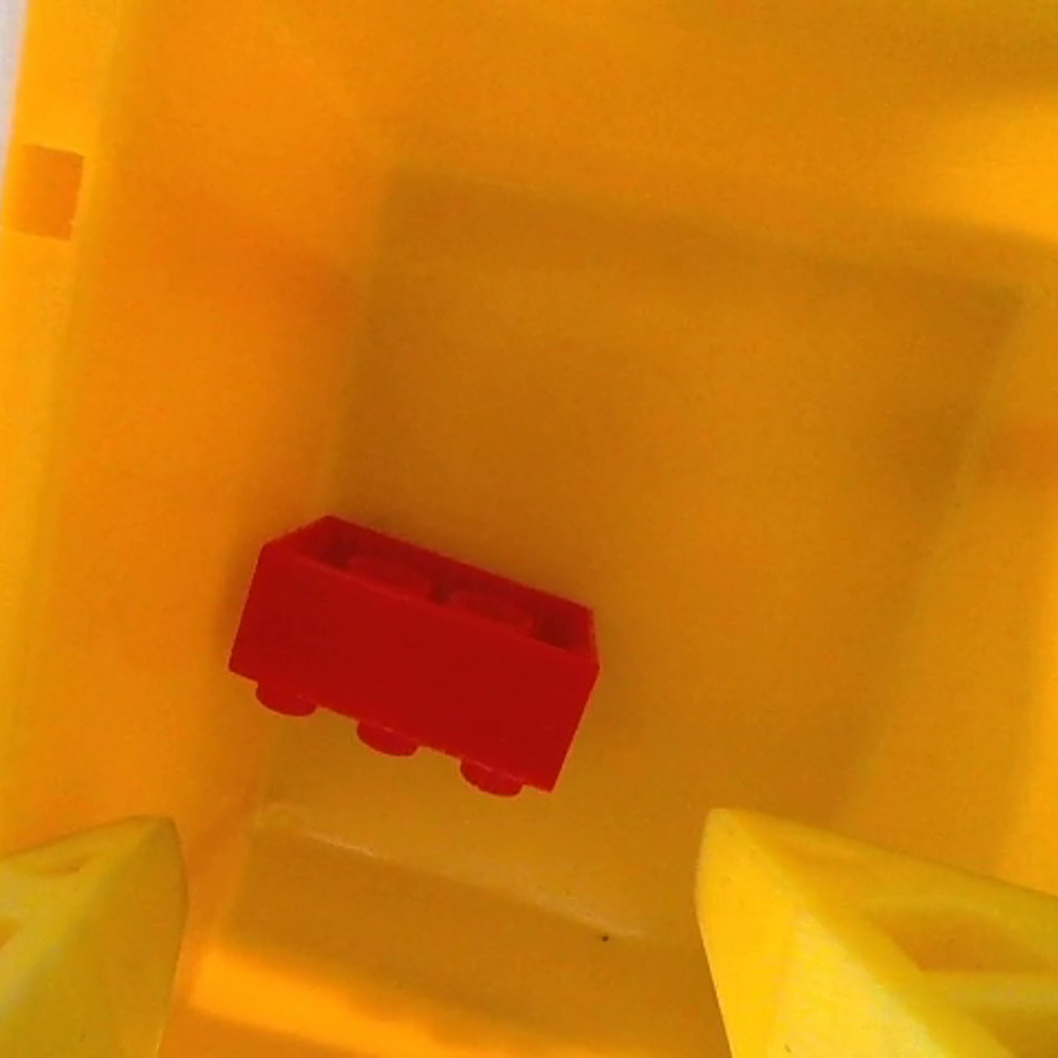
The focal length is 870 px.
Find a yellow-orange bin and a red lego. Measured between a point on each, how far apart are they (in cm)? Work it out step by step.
Yellow-orange bin: at (710, 318), depth ≈ 13.3 cm
Red lego: at (466, 662), depth ≈ 11.5 cm
Gap across the image ≈ 6.3 cm
Depth gap = 13.3 - 11.5 = 1.8 cm
Total distance = √(gap across the image² + depth gap²) = √(6.3² + 1.8²) = 6.6 cm
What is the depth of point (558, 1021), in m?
0.153
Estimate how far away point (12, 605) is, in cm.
8.0
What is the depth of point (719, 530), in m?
0.138
